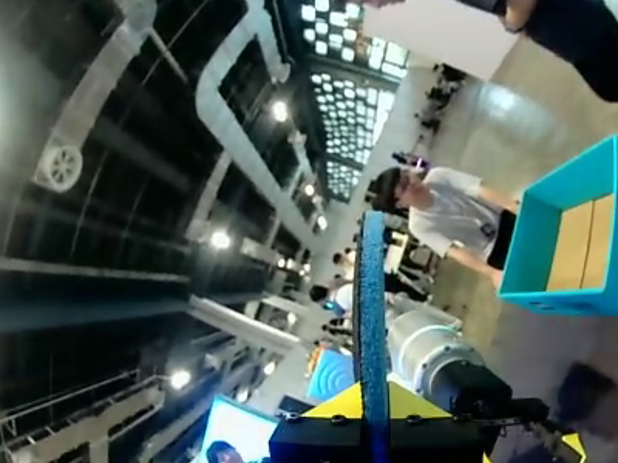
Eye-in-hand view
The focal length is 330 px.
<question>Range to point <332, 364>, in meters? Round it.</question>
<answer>3.1 m</answer>
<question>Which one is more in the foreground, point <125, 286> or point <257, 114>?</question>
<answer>point <125, 286></answer>
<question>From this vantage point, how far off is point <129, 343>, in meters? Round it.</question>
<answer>4.7 m</answer>
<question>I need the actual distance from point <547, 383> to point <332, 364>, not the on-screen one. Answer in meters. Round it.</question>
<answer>2.9 m</answer>
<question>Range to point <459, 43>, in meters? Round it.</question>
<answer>4.6 m</answer>
